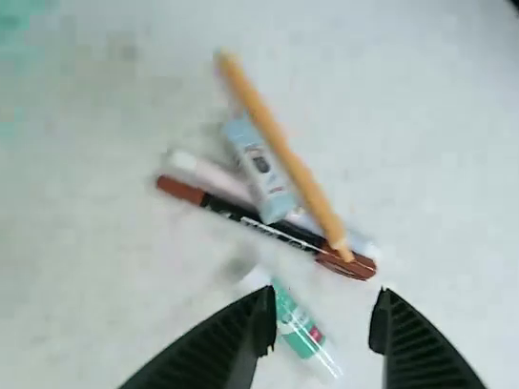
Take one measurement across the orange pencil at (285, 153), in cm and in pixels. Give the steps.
True size ≈ 14.6 cm
Endpoints: (221, 53), (352, 259)
Size in the image = √((352 − 221)² + (259 − 53)²) = 244 px
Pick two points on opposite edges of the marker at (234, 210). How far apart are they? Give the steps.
True size ≈ 13.8 cm
Endpoints: (159, 176), (373, 275)
Size in the image = √((373 − 159)² + (275 − 176)²) = 236 px
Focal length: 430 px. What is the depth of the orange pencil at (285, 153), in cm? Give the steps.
Depth = focal length × true size ÷ size in the image = 430 × 14.6 ÷ 244 = 25.7 cm
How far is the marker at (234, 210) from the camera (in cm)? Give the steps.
Depth = focal length × true size ÷ size in the image = 430 × 13.8 ÷ 236 = 25.1 cm
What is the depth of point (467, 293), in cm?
30.2
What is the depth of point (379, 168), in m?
0.285
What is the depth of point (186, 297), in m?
0.238
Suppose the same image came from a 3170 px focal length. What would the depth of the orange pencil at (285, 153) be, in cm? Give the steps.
Depth = focal length × true size ÷ size in the image = 3170 × 14.6 ÷ 244 = 189.7 cm
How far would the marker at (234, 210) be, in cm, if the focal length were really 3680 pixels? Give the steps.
Depth = focal length × true size ÷ size in the image = 3680 × 13.8 ÷ 236 = 215.2 cm
